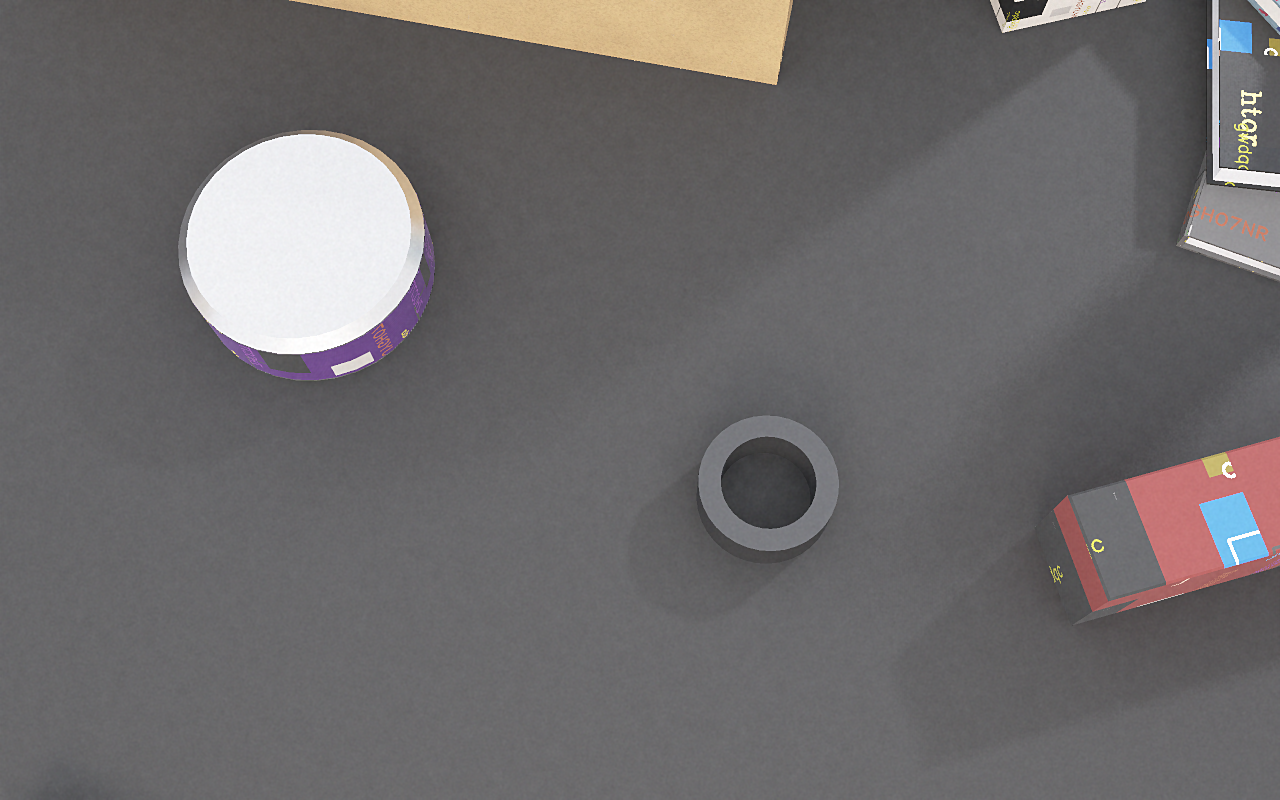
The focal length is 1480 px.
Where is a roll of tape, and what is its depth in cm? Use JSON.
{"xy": [784, 445], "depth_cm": 50.4}
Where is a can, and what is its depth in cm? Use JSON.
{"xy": [307, 254], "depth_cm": 50.4}
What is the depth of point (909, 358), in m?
0.528
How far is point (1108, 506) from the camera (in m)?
0.465
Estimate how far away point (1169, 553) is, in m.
0.460
